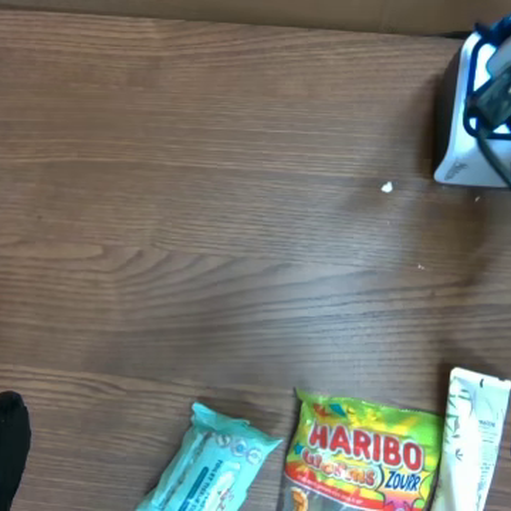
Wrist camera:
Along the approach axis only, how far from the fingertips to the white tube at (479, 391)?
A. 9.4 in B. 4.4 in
A

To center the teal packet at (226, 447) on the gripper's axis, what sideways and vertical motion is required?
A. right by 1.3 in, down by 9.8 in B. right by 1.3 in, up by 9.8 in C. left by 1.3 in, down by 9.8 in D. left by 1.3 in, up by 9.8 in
C

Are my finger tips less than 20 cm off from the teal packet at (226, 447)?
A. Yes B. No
B

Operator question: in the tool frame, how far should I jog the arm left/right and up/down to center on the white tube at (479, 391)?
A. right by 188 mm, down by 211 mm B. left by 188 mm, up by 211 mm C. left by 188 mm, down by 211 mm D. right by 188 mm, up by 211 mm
A

